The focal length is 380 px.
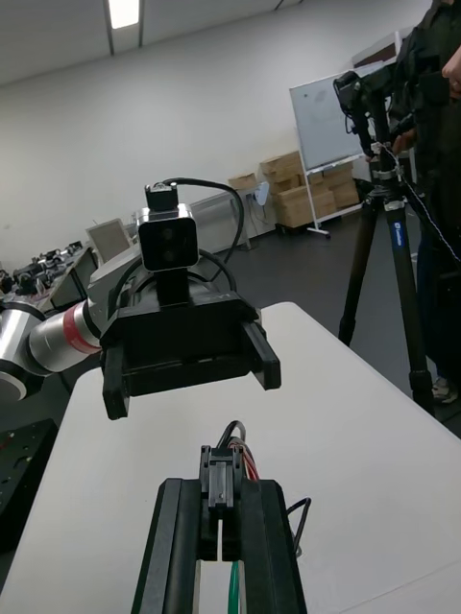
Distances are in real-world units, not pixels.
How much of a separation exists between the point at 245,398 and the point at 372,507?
1.160 feet

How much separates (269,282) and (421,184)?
2.867m

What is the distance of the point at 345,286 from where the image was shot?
309.2 centimetres

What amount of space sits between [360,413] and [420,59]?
0.695 meters

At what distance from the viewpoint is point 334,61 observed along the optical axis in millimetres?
4694

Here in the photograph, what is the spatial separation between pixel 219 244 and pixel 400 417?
459.0cm

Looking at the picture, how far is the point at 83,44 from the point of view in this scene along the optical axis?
13.544 ft

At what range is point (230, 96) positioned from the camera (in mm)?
4625

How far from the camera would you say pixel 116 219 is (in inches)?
169.81

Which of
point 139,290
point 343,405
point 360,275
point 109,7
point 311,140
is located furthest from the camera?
point 311,140

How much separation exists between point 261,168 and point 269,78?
1.079 meters

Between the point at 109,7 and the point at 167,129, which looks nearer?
the point at 109,7

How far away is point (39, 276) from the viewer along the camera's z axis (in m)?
2.971

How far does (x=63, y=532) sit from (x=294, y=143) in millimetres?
5062

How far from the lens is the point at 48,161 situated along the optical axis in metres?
4.526

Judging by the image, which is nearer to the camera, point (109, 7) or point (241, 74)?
point (109, 7)

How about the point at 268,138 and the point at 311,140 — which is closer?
the point at 311,140

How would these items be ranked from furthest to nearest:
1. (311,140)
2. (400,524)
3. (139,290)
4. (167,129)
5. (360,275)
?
(167,129)
(311,140)
(360,275)
(400,524)
(139,290)

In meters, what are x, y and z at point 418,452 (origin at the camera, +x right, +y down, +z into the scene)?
(0.289, 0.216, 0.559)

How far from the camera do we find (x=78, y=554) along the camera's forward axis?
56.5 cm

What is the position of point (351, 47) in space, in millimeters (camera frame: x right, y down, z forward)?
(1593, -3281, 4690)

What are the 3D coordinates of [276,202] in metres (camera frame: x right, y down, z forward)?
(0.662, -1.369, 4.904)

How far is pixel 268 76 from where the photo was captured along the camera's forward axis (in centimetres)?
462.8
